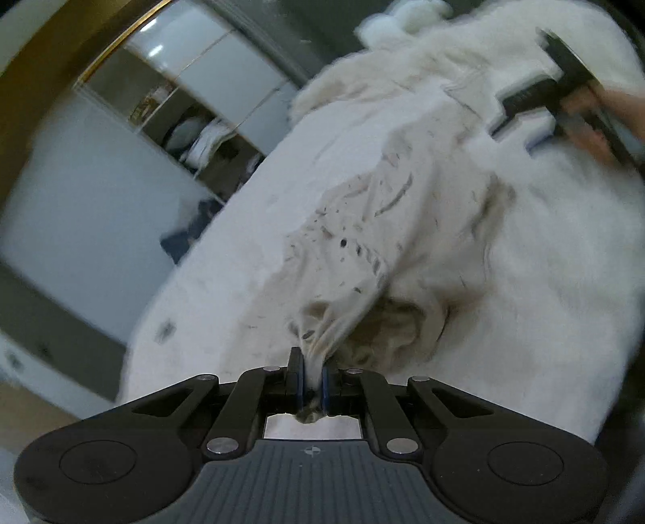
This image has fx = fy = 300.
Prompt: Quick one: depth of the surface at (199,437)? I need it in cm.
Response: about 6.5 centimeters

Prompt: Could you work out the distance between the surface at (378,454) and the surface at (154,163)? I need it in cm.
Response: about 258.5 centimeters

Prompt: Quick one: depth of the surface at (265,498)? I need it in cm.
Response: about 4.3 centimeters

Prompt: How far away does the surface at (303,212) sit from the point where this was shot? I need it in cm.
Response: about 62.4 centimeters

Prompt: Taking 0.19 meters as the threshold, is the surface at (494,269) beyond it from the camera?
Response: yes

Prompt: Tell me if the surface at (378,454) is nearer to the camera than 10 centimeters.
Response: yes

